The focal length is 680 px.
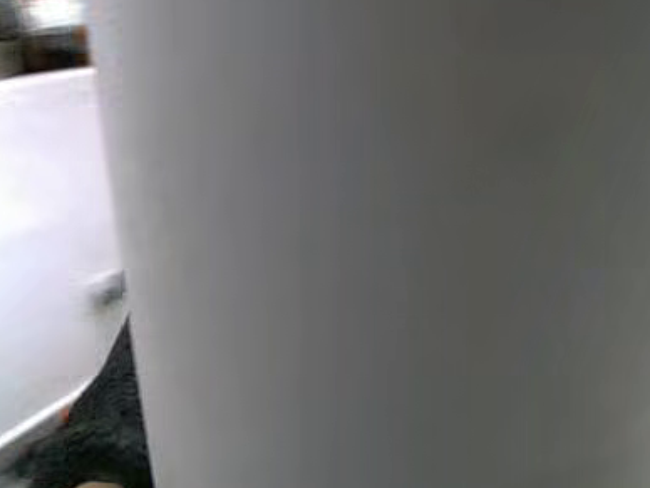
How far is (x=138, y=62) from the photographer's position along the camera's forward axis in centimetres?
4.7

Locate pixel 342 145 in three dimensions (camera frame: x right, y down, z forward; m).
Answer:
(0.001, -0.006, 0.042)

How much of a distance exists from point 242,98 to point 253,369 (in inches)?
0.80

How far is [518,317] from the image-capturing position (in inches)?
1.83

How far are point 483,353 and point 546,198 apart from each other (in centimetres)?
1.2

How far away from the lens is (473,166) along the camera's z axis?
0.042 meters

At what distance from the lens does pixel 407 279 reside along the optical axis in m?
0.045

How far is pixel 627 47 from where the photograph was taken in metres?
0.040

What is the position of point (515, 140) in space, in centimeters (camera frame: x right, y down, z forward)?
(1.1, -0.6, 4.1)

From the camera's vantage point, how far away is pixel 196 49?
0.044 metres

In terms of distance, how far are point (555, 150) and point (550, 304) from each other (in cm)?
1.1

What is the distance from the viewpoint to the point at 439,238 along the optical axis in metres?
0.044

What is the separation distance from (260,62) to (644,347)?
33 mm

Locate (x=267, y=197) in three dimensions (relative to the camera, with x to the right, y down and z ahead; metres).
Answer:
(-0.004, -0.003, 0.045)

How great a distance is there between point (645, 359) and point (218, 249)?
0.032 metres

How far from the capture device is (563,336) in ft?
0.155

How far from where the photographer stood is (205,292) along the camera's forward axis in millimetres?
50
